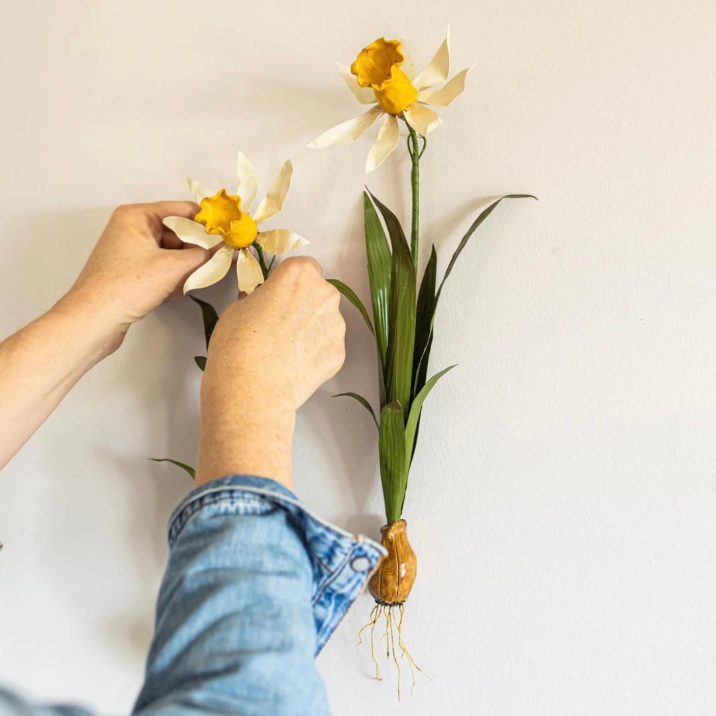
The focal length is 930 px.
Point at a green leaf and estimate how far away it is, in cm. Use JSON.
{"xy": [399, 312], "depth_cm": 82.3}
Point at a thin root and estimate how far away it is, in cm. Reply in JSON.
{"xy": [391, 641], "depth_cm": 88.1}
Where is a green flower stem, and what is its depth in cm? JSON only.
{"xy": [415, 192], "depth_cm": 82.2}
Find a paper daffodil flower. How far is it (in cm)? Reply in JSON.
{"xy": [393, 96], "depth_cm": 78.5}
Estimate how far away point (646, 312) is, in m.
0.80
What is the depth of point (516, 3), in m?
0.82
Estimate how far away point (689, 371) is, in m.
0.80
